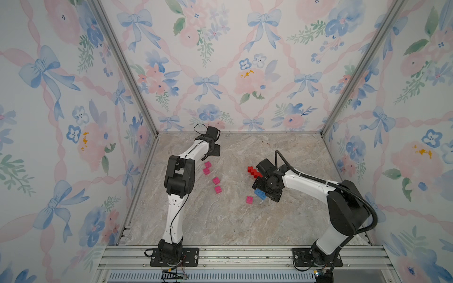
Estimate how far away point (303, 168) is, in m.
1.052
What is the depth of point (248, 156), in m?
1.103
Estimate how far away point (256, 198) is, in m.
0.933
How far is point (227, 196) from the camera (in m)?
0.936
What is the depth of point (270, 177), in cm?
67.8
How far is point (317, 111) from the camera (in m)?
1.136
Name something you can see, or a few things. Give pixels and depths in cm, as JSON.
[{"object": "aluminium corner post", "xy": [152, 124], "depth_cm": 118.3}]
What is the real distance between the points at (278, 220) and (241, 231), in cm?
18.6
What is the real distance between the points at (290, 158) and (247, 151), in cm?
26.9
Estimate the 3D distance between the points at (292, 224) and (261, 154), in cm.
43.4
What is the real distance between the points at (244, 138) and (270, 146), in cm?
18.8
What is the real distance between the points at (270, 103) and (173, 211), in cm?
82.6
